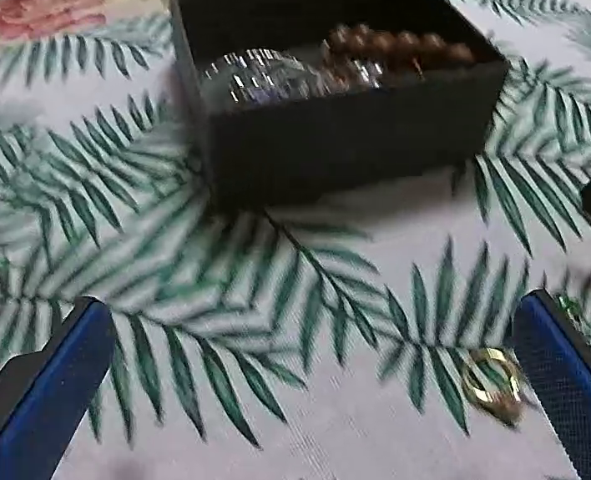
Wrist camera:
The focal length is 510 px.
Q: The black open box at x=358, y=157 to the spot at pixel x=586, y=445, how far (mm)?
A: 150 mm.
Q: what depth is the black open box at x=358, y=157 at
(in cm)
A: 20.5 cm.
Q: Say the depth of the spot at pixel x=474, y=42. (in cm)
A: 20.8 cm.
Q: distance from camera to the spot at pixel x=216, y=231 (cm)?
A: 20.6 cm.
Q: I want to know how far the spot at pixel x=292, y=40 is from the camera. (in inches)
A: 11.1 in.
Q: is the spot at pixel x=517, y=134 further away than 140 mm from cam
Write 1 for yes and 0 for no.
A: 1
